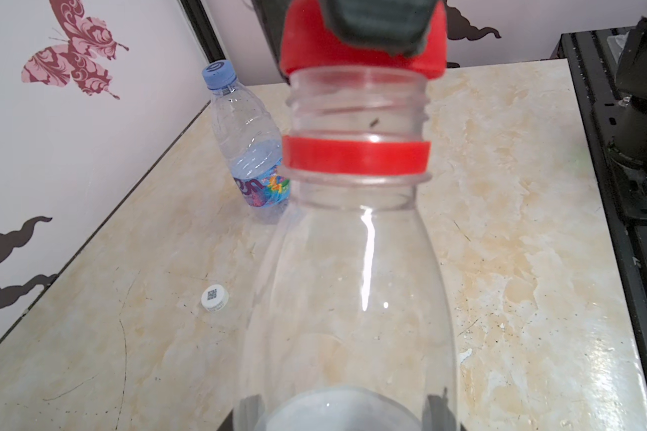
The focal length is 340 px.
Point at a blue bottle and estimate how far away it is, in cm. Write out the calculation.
Position in the image: (251, 148)
Edge pixels: (218, 145), (273, 120)
Size in the image = √((273 - 218)² + (145 - 120)²) = 60 px
Actual size ≈ 6.9 cm
Depth = focal length · actual size / size in the image = 340 · 6.9 / 60 = 39.1 cm
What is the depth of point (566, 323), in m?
0.296
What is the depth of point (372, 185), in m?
0.061
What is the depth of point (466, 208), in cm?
40.3
